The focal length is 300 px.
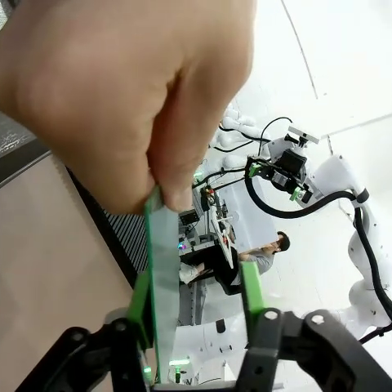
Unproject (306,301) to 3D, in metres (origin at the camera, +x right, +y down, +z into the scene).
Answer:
(1.393, 1.307, 3.382)

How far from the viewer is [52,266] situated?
32.1 centimetres

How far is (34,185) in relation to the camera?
1.081ft

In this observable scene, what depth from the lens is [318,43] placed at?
3496 mm

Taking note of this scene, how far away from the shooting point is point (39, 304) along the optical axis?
276 millimetres

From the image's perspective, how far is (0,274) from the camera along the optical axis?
236 mm

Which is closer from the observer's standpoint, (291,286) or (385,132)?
(291,286)

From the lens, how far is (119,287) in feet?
1.507

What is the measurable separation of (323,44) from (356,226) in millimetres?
3776

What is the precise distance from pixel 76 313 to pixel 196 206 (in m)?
2.122

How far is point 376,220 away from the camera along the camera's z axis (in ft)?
2.327

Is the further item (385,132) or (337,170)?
(385,132)

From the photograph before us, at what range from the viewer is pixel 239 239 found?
249.1cm

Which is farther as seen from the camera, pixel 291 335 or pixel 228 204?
pixel 228 204

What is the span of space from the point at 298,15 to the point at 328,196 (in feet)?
12.353

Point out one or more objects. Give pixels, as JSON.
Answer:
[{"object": "PCB", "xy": [164, 269]}]

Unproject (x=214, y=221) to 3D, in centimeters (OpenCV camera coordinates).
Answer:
(15.8, 21.8, 251.4)

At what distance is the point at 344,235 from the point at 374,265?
12.394 feet
